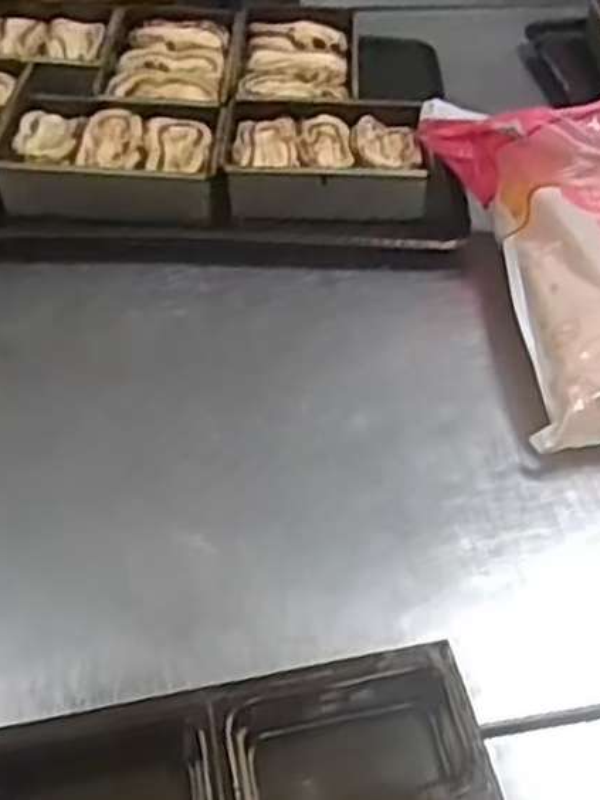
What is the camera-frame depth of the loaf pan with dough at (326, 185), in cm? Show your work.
Edges: (223, 168), (430, 168)
Actual size across the view ~ 19.8 cm
Size in pixels = 430 - 223 = 207 px
Focal length ~ 1010 px
Distance = focal length * actual size / size in pixels = 1010 * 19.8 / 207 = 96.6 cm
